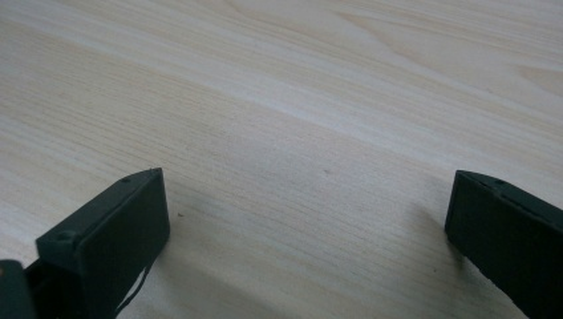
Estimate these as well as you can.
> How far from the camera would you say the spot at (x=405, y=241) is, in centimetres? Round it.
10 centimeters
> Could you work out the distance between the spot at (x=432, y=221) and the spot at (x=477, y=192), in centimetres? Round it.
3 centimeters
> What distance is the spot at (x=213, y=184) from the camera at, in centimetres? Round it.
11 centimeters
> Which is closer: the spot at (x=432, y=221), the spot at (x=477, y=192)?
The spot at (x=477, y=192)
